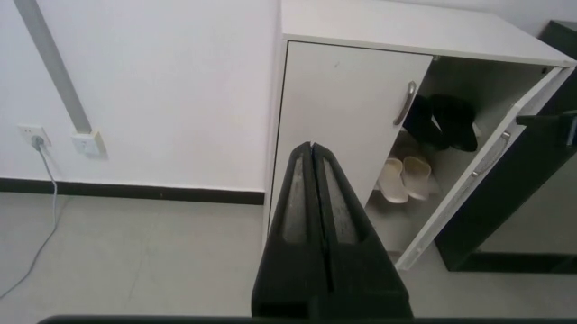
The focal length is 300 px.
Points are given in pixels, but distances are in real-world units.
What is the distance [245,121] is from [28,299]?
2.207 ft

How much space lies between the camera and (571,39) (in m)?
0.554

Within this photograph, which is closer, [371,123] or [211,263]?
[371,123]

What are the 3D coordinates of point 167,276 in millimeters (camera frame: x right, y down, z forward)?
(-311, 294, 768)

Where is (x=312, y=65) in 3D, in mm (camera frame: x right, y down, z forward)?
(35, -135, 399)

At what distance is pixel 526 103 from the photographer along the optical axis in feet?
1.495

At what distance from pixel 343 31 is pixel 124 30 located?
452 millimetres

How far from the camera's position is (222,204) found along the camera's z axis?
3.063 feet

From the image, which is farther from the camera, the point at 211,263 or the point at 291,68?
the point at 211,263

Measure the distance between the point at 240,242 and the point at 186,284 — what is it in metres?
0.180

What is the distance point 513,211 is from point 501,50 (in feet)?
1.292

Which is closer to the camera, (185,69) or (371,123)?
(371,123)

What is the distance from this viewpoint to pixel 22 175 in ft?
2.799

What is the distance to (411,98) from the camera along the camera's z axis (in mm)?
439

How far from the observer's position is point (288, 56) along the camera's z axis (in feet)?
1.270

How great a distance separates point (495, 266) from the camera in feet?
2.851

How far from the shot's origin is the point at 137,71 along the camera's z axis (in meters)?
0.646

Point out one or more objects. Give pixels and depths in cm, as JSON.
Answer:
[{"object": "cabinet", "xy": [361, 90], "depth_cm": 43.1}]
